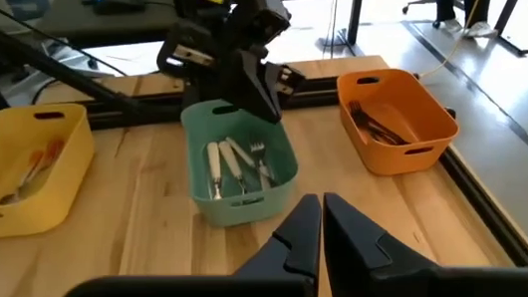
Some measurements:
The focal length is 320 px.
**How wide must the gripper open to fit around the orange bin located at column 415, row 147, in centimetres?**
17

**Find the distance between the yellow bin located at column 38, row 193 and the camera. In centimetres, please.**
38

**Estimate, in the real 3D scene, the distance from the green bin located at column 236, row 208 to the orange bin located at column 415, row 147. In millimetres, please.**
266

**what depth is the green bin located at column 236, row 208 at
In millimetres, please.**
406

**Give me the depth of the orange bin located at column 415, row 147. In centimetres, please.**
46

